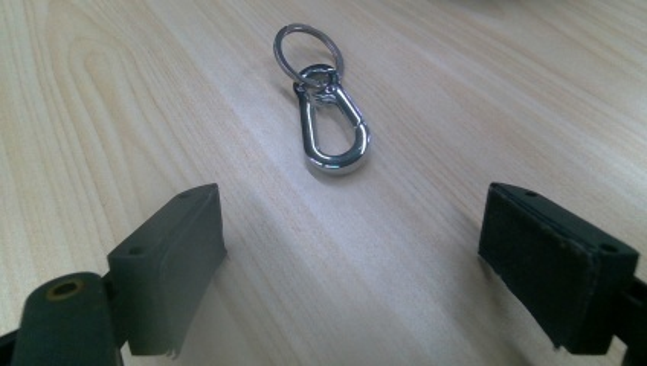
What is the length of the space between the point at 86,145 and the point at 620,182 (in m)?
0.190

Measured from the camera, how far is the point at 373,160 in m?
0.118

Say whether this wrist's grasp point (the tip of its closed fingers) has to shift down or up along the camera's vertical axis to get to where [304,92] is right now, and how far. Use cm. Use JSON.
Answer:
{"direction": "up", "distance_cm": 4.2}

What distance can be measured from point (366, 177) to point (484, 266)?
0.045 metres

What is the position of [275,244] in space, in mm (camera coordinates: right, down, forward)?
(-15, 19, 102)

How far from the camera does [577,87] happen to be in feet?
0.444

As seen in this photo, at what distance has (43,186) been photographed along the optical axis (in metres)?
0.112

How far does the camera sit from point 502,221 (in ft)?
0.261

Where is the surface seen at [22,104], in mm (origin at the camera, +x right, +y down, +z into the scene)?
(-119, -31, 130)

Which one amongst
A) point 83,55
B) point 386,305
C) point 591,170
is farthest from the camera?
point 83,55

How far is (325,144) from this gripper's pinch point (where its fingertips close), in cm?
2.4

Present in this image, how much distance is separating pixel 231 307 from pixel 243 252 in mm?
16

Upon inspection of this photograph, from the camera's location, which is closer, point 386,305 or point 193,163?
point 386,305

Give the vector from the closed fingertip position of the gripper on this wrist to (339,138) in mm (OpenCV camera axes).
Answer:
(-3, -23, 10)

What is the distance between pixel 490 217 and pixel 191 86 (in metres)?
0.119

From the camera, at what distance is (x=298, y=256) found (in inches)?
3.95

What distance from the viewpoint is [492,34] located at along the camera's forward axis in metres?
0.151

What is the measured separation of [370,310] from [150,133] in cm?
9.9

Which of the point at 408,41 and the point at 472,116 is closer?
the point at 472,116

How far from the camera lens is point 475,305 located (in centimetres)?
9.4

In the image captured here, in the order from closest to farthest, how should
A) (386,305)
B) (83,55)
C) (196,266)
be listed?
1. (196,266)
2. (386,305)
3. (83,55)

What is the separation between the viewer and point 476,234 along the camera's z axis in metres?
0.104

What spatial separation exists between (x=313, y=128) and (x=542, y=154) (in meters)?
0.084

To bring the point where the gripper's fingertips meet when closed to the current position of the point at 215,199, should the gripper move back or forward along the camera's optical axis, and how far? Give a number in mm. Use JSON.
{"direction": "back", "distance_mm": 28}

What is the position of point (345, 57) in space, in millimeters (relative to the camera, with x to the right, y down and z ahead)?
(10, -55, 144)

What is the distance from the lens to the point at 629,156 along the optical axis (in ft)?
0.391

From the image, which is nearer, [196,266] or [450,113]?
[196,266]
